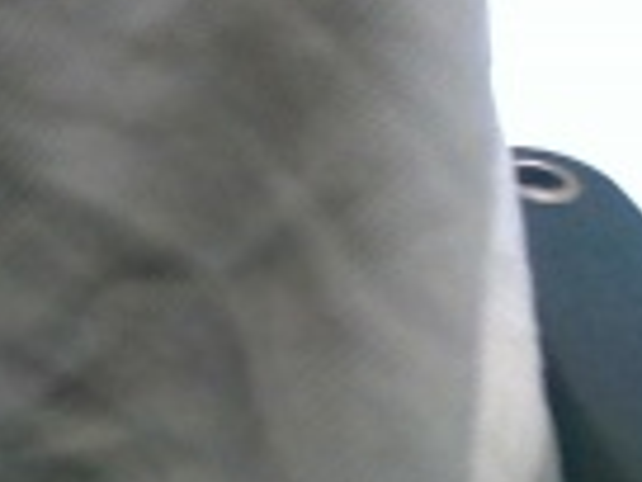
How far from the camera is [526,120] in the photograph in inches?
14.72

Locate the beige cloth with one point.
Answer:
[177,148]

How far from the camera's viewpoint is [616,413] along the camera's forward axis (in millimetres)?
67

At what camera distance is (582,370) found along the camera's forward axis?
70 mm

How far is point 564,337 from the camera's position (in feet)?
0.241
